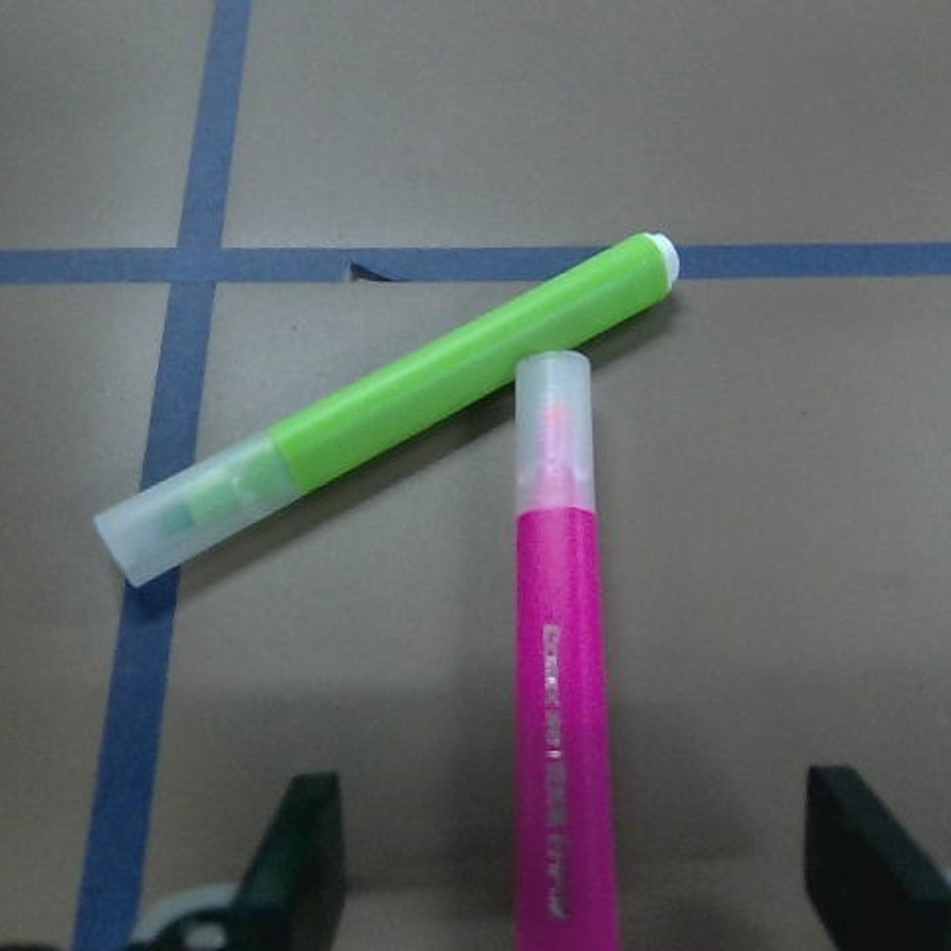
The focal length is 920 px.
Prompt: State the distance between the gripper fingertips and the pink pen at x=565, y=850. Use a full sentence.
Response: Measured from the fingertips, the pink pen at x=565, y=850 is 16 millimetres away.

